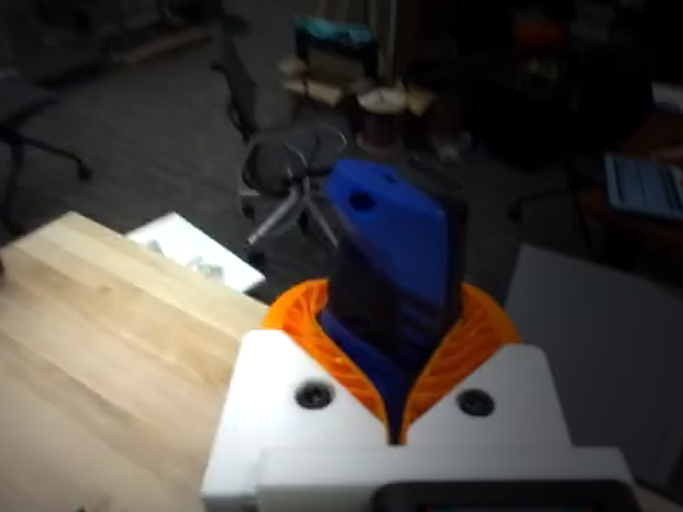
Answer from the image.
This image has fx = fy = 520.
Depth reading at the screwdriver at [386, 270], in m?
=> ~0.14 m.
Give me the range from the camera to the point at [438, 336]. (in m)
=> ~0.14 m.
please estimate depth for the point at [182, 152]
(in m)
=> ~3.04 m.
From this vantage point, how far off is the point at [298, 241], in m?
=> ~2.38 m.
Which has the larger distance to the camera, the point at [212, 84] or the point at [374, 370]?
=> The point at [212, 84].
